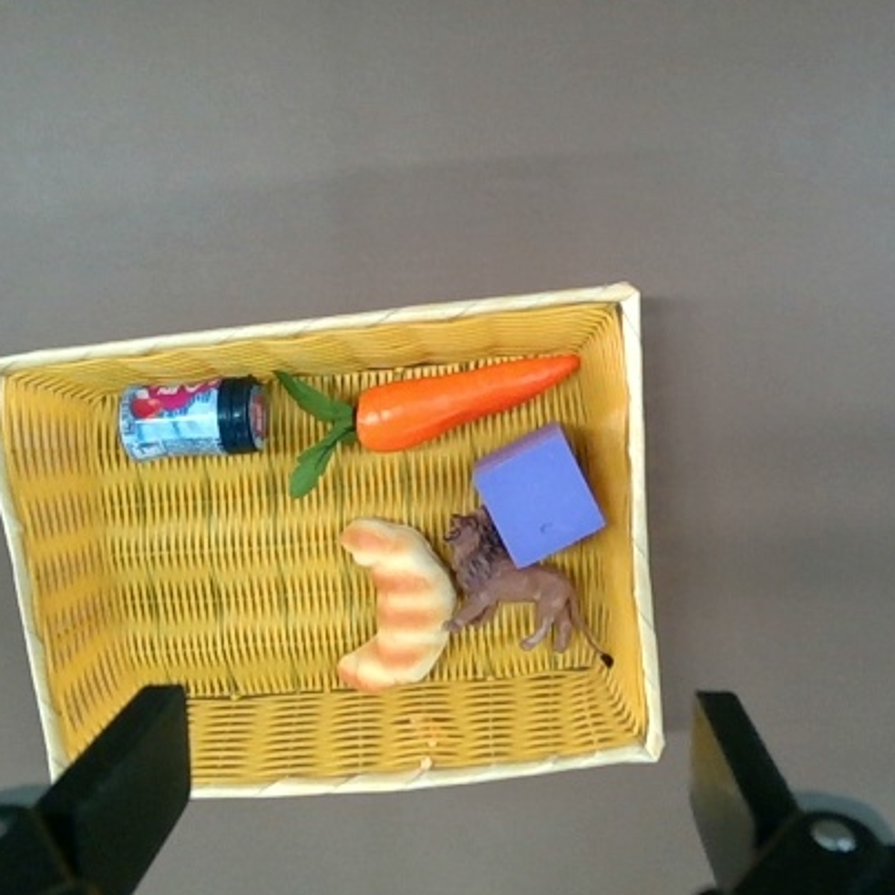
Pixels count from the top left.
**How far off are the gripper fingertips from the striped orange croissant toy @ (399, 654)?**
around 15.8 inches

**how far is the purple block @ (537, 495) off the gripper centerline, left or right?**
1.3 inches right

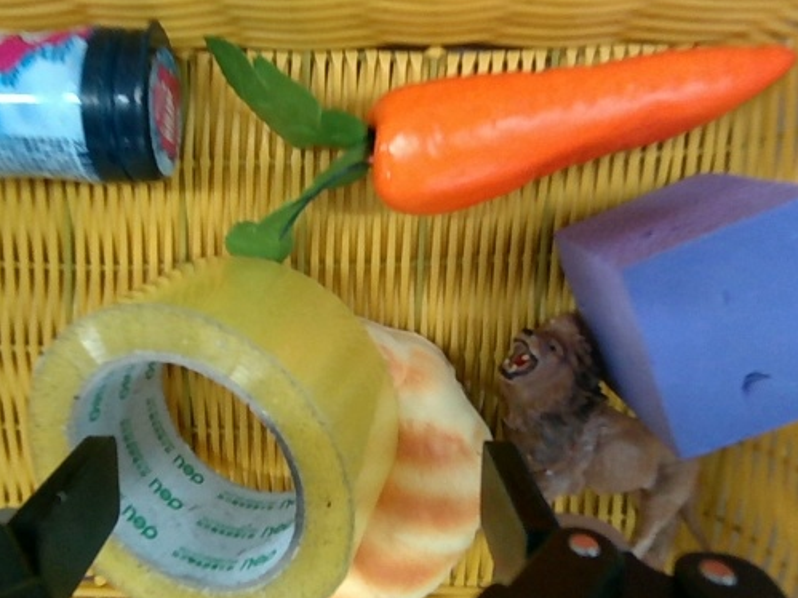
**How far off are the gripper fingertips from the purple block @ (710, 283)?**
around 4.8 inches

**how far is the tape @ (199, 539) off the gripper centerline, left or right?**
1.6 inches left

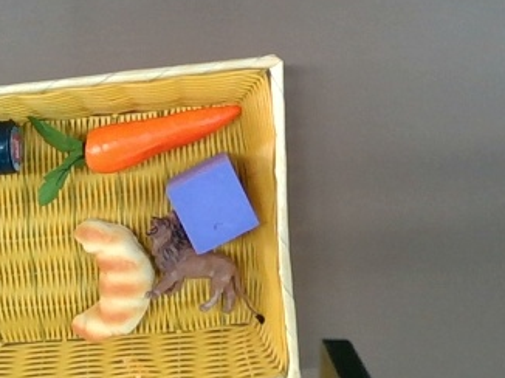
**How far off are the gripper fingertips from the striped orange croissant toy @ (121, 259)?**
around 15.2 inches

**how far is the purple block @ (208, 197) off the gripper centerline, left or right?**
1.2 inches right

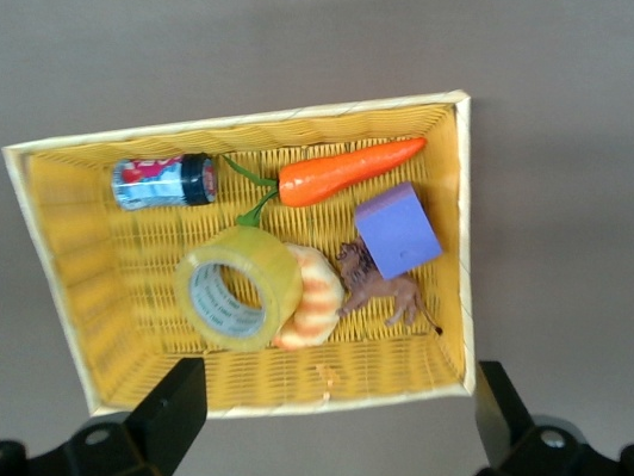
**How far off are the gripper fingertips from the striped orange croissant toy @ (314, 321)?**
around 12.1 inches

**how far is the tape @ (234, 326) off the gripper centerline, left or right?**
5.0 inches left

